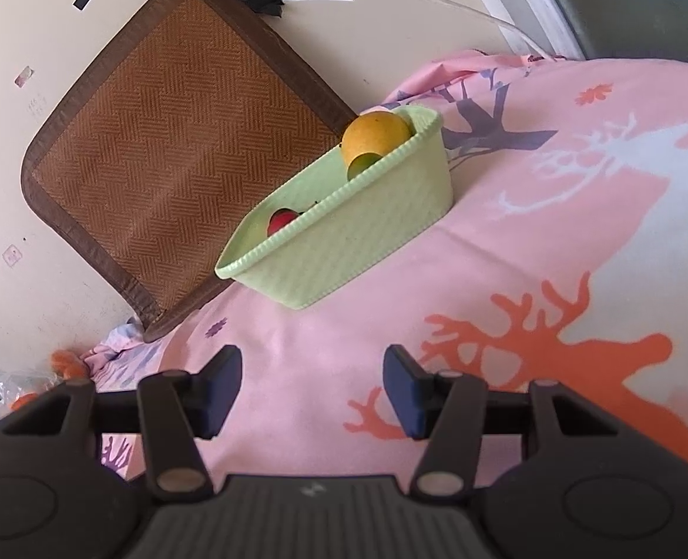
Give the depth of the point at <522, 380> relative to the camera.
13.9 centimeters
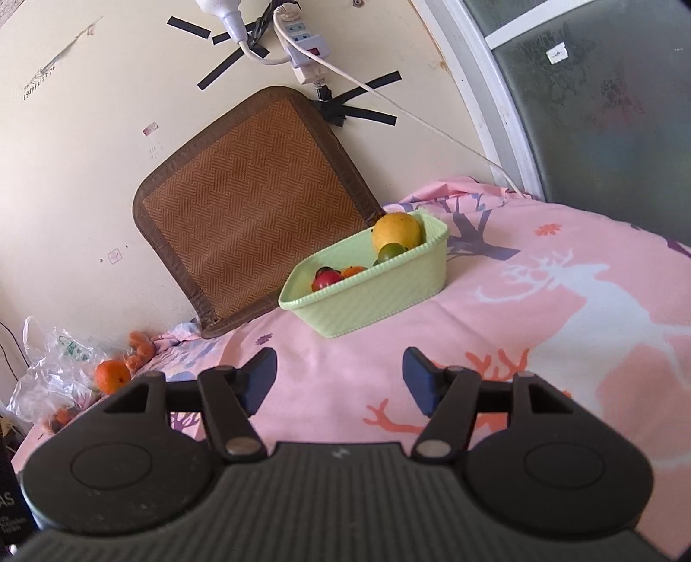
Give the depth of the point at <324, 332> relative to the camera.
30.6 centimeters
